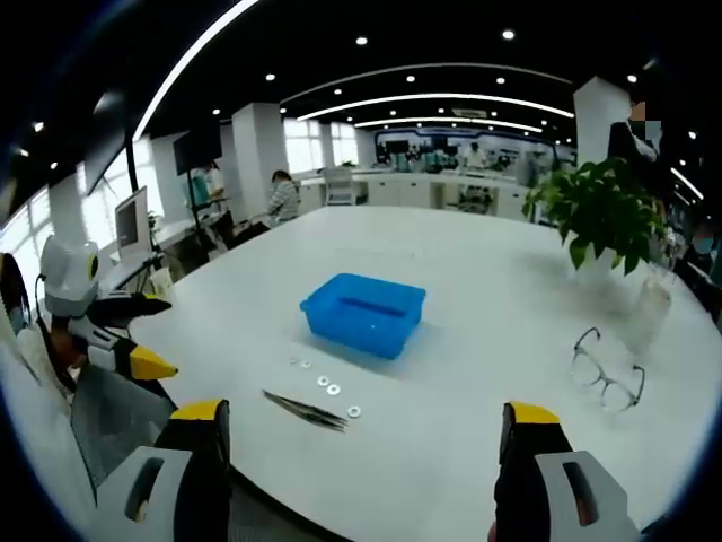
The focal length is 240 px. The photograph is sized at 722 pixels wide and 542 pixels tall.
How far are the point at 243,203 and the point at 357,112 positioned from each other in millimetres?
3716

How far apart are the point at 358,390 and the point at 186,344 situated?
34.5 cm

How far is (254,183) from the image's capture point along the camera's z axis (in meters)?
3.675

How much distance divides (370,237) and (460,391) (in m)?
0.581

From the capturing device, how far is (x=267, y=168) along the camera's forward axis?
11.937 ft

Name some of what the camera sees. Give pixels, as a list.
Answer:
- glasses (604, 378)

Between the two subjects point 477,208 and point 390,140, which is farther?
point 390,140

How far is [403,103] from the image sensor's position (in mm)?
4328

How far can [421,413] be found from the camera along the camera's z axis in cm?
24.0

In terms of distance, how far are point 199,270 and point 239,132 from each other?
4.046m

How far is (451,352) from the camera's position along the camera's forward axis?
12.39 inches

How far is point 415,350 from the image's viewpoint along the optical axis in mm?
328

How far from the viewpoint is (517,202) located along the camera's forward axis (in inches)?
80.10

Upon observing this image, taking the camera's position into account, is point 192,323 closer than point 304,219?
Yes

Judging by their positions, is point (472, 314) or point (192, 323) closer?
point (472, 314)

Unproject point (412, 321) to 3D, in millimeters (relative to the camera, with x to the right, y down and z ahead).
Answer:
(65, 43, 313)

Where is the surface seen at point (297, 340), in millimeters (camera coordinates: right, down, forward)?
(-105, 81, 365)

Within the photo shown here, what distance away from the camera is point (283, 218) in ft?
7.068
